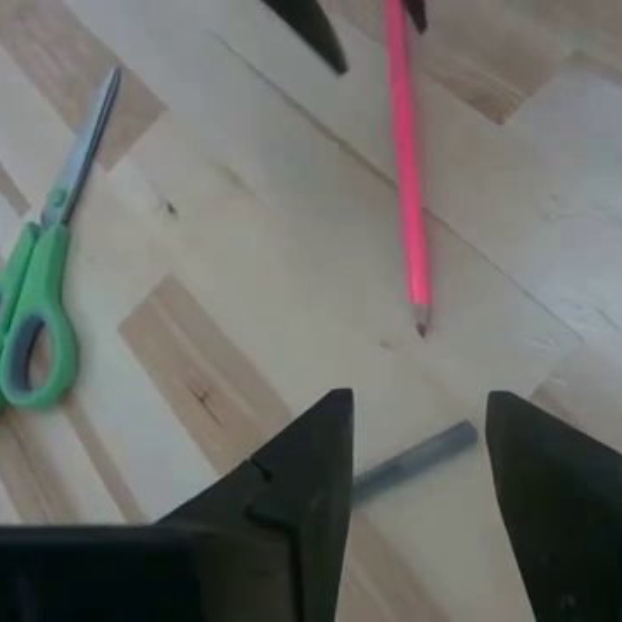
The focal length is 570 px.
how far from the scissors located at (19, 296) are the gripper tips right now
0.248 m.
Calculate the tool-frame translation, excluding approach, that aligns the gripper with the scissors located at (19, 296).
Left by 0.183 m; down by 0.032 m.
